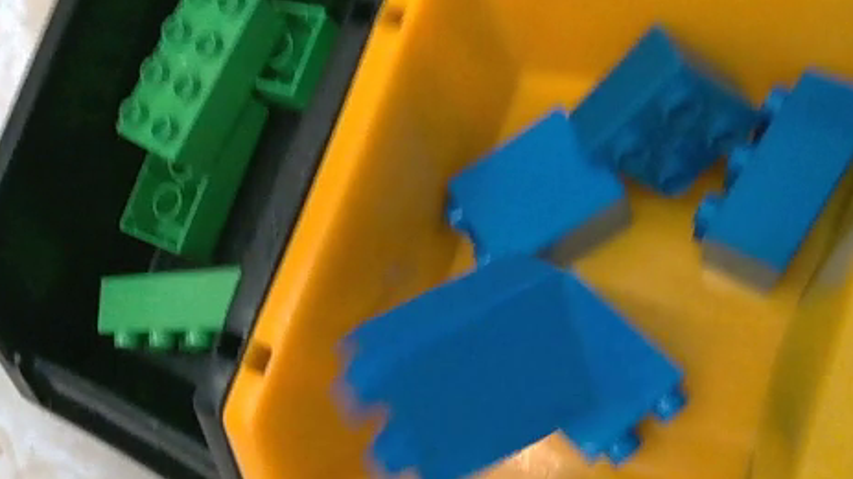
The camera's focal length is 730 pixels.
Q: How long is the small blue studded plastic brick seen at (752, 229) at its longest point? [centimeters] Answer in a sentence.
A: I'd guess 5.2 cm.
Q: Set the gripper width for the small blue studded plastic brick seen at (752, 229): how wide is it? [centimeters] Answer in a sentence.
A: It measures about 2.3 cm.
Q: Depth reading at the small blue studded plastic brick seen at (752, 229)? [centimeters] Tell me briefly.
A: 17.2 cm or so.
